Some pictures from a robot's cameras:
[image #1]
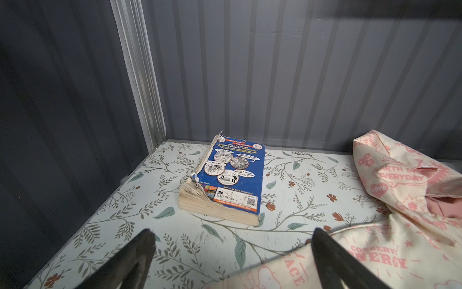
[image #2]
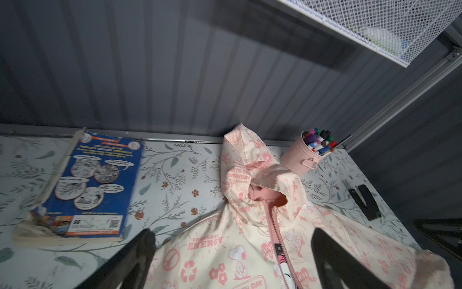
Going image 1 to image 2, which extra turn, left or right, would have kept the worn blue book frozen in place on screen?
Left.
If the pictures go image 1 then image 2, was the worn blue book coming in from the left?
No.
